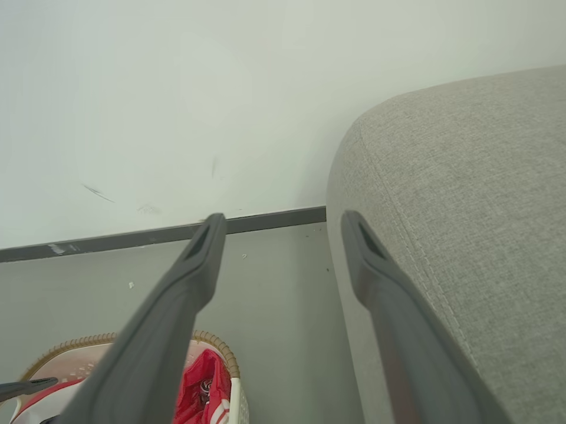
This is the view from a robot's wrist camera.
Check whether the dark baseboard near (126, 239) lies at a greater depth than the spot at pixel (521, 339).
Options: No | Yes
Yes
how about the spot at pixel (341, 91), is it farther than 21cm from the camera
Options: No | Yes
Yes
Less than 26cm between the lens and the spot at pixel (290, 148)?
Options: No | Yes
No
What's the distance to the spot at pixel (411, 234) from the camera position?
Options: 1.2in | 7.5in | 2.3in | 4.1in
7.5in
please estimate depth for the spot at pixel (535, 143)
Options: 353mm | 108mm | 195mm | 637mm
195mm
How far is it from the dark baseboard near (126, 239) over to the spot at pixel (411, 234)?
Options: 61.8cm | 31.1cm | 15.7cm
61.8cm
